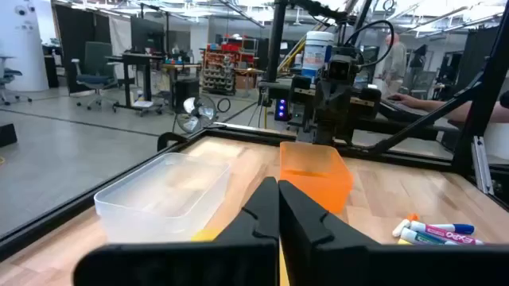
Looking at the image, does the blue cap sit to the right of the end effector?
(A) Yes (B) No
A
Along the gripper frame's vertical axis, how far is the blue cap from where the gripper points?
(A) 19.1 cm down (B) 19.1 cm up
A
